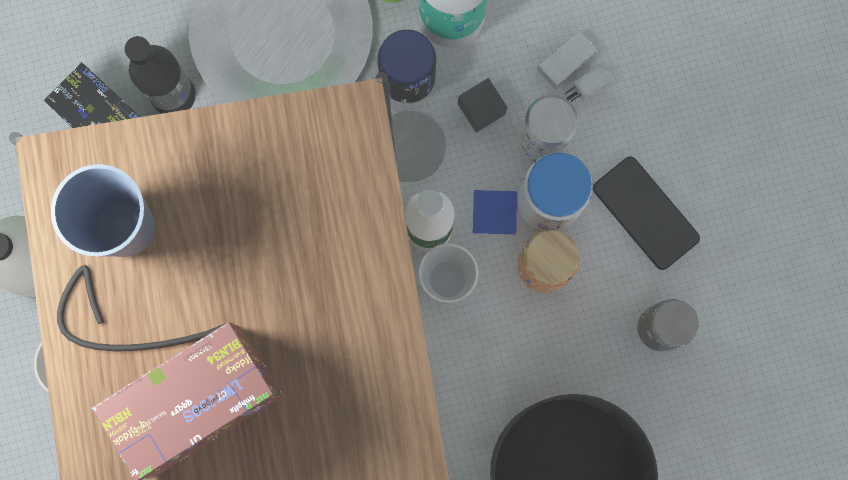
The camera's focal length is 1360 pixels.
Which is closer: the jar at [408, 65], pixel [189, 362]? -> pixel [189, 362]
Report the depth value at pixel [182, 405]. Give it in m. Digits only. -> 1.0
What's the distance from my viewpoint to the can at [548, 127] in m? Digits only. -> 1.7
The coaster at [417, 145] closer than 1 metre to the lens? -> nope
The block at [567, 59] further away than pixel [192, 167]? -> yep
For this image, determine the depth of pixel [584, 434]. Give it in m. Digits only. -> 1.8
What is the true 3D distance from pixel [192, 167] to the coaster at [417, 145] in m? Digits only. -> 0.7
